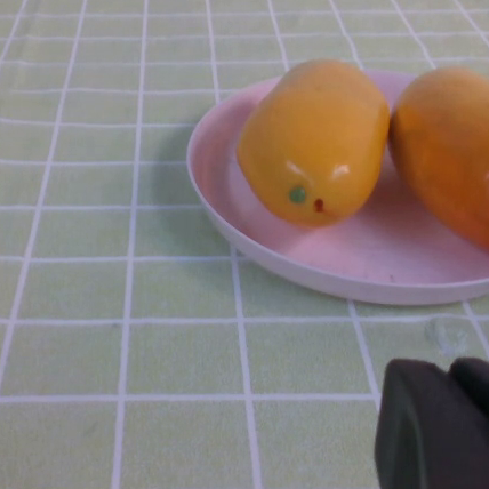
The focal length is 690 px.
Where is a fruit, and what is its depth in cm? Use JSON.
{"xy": [312, 138], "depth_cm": 29.3}
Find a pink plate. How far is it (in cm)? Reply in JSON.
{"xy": [391, 255], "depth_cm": 32.0}
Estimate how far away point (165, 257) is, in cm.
32.4
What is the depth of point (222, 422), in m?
0.256
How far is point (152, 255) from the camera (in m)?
0.325
